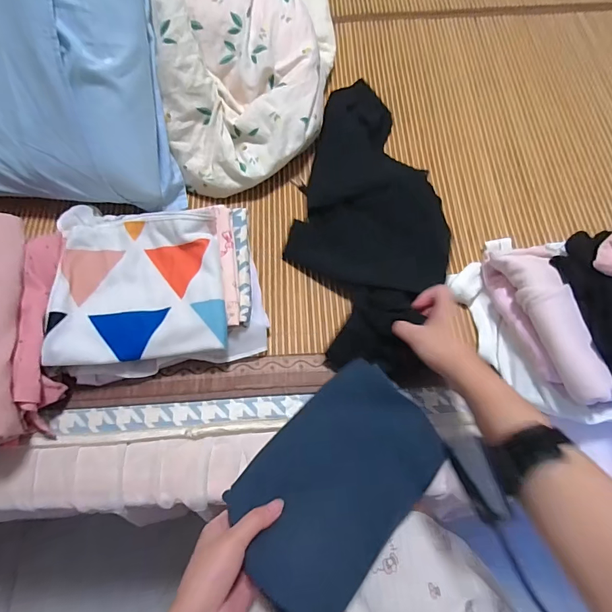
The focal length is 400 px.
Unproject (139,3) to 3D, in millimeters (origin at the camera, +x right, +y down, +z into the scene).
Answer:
(-219, -398, 523)

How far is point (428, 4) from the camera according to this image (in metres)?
0.827

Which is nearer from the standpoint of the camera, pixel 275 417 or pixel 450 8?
pixel 275 417

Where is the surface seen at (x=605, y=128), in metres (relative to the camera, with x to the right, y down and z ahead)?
(0.528, -0.312, 0.700)

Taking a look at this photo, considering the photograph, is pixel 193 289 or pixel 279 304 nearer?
pixel 193 289

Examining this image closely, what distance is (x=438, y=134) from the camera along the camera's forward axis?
0.723m

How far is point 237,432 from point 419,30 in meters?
0.842

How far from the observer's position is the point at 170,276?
520 mm

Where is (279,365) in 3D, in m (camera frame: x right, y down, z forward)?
(-0.035, 0.078, 0.524)

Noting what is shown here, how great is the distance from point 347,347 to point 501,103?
0.594 meters

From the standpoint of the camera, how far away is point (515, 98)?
752 millimetres

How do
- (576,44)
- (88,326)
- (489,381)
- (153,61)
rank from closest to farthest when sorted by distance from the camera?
(489,381) < (88,326) < (153,61) < (576,44)

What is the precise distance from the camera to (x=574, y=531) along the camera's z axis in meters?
0.298

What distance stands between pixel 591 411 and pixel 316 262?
38.3cm

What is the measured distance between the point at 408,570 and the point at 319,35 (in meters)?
0.832

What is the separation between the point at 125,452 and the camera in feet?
1.594

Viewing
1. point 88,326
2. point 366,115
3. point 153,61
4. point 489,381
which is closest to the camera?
point 489,381

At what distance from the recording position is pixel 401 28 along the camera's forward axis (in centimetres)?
80.4

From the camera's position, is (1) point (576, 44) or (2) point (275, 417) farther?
(1) point (576, 44)

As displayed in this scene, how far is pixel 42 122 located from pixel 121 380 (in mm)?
360

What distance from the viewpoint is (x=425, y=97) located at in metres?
0.769

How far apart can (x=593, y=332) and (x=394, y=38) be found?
682 millimetres

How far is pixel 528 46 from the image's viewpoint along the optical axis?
30.77 inches
